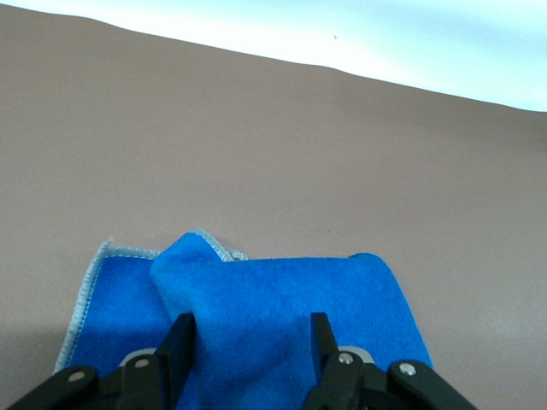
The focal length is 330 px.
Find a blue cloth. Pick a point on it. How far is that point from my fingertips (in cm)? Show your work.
Where the fingertips would meet: pixel (253, 326), depth ~ 16.4 cm
Blue cloth: pixel (251, 307), depth ~ 15.8 cm
Ahead = object depth - fingertip depth = 15.8 - 16.4 = -0.6 cm
Right of the fingertips ~ -0.1 cm
Down from the fingertips ~ -1.2 cm
Straight-line distance = sqrt(ahead**2 + right**2 + down**2) = sqrt((-0.6)**2 + (-0.1)**2 + (-1.2)**2) = 1.3 cm
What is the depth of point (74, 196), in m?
0.204
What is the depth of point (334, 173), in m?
0.252
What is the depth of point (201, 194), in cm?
22.3
